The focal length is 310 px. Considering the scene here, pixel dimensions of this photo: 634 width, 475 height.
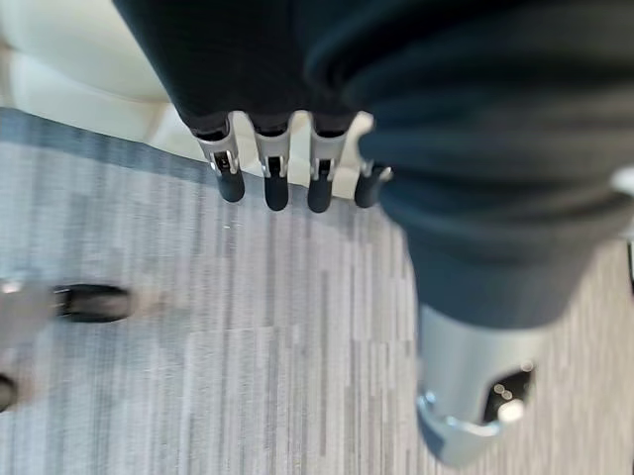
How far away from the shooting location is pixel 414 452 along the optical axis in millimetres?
1077

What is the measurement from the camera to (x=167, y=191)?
0.61 meters

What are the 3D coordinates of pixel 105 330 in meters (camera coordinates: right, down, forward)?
(-0.381, 0.129, 0.546)

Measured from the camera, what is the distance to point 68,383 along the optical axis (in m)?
0.51

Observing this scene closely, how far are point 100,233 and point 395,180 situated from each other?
63.2 cm

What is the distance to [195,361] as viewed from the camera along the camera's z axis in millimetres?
633

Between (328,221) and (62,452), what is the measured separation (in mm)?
695

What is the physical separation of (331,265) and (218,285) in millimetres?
310

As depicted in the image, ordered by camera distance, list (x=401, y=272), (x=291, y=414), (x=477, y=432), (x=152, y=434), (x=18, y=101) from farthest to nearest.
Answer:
(x=401, y=272)
(x=291, y=414)
(x=152, y=434)
(x=18, y=101)
(x=477, y=432)

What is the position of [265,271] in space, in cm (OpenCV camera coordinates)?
(-13.6, 3.6, 73.1)

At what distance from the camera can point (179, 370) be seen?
2.022 feet

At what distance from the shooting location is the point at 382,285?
38.44 inches

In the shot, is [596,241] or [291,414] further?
[291,414]

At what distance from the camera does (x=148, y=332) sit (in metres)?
0.58

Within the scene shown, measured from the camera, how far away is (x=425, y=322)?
66 millimetres

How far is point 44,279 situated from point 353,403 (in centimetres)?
76.8

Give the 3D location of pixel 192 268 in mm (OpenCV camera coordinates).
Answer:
(-267, 25, 634)

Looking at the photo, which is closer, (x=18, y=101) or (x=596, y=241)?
(x=596, y=241)

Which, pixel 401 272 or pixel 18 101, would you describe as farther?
pixel 401 272

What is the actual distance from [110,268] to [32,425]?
266mm

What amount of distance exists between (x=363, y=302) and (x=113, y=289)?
618 mm

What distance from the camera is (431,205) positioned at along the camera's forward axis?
5.3cm

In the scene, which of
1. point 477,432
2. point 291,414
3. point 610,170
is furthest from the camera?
point 291,414
